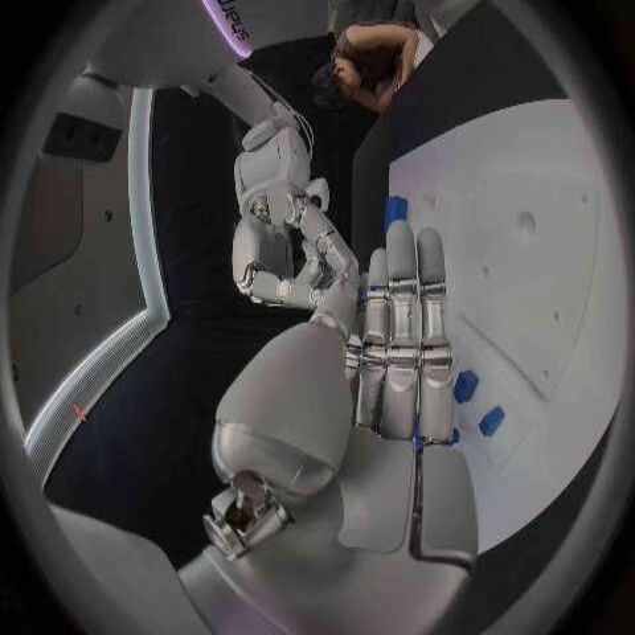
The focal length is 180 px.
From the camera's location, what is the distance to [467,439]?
12.0cm

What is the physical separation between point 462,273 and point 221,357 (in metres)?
1.251

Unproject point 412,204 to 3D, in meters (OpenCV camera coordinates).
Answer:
(0.143, -0.144, 0.239)

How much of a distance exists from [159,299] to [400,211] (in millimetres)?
1714

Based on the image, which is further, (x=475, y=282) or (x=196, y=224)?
(x=196, y=224)

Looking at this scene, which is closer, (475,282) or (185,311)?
(475,282)

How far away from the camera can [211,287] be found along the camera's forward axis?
1257 millimetres

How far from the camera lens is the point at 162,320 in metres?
1.195

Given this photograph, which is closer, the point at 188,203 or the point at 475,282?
the point at 475,282

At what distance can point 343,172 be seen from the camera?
0.844 meters

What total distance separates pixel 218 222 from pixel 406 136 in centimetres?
120.2

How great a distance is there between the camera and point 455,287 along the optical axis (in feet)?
0.529

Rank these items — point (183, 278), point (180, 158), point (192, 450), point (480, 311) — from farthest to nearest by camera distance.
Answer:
point (183, 278), point (180, 158), point (192, 450), point (480, 311)

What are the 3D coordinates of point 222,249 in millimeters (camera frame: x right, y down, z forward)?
(-698, -396, 1130)

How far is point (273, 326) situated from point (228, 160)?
3.265 feet

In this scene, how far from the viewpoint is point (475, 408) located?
12.3cm

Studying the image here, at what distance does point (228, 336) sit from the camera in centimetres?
124.4

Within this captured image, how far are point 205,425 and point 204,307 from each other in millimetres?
891

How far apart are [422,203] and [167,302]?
5.816ft

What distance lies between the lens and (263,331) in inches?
52.08

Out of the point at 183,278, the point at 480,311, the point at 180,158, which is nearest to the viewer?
the point at 480,311

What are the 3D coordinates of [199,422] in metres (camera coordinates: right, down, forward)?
(-0.607, 0.413, 0.717)

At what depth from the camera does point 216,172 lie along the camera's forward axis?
2.928 feet
